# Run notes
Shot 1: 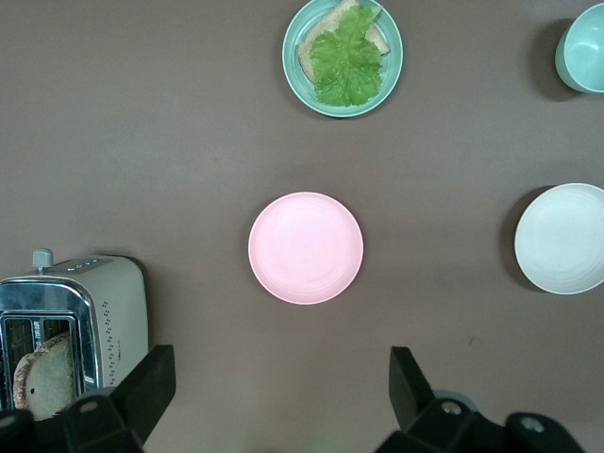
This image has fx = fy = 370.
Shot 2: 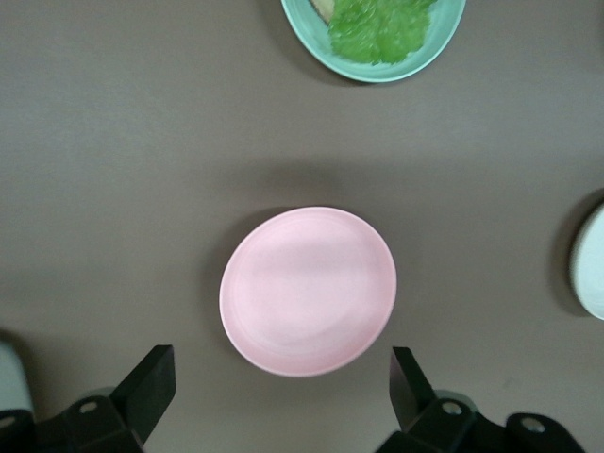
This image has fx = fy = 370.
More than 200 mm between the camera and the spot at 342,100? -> yes
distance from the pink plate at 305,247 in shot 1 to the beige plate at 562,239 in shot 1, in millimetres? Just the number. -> 460
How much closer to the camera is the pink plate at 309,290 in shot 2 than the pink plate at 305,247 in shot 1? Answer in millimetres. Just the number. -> 232
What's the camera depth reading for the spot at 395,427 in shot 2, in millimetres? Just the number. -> 505
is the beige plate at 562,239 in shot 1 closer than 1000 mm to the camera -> yes
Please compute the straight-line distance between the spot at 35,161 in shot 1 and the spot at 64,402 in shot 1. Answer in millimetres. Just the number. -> 407
